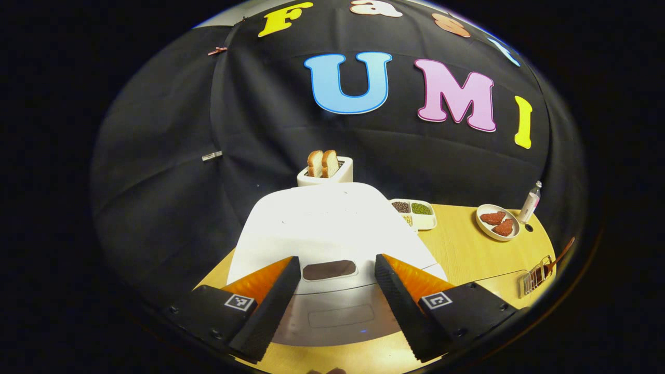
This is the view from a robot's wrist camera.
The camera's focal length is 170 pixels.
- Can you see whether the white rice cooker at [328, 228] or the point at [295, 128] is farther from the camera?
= point at [295, 128]
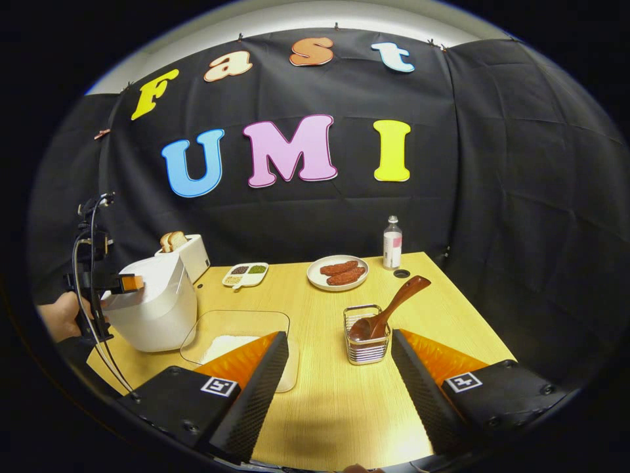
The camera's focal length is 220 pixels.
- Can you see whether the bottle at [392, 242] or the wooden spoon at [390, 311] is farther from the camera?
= bottle
